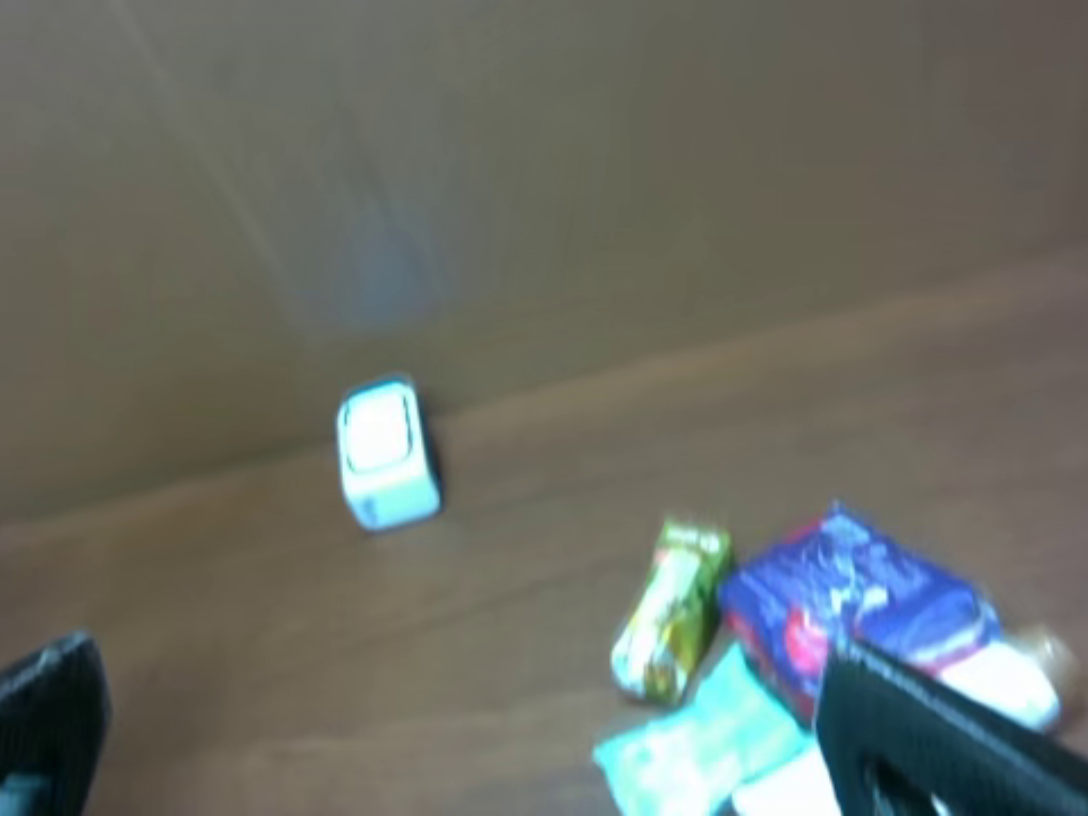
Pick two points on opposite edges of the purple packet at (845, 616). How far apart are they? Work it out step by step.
Actual size: about 12.7 cm
Edge pixels: (760, 671), (930, 562)
Size in pixels = sqrt((930 - 760)^2 + (671 - 562)^2) = 202 px
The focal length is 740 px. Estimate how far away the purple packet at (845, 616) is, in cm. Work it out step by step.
Distance from the camera = focal length * actual size / size in pixels = 740 * 12.7 / 202 = 46.5 cm
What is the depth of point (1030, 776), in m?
0.060
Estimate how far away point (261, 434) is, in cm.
92.4
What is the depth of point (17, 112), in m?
0.669
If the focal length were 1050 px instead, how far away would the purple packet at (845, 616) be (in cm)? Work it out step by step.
Distance from the camera = focal length * actual size / size in pixels = 1050 * 12.7 / 202 = 66.0 cm
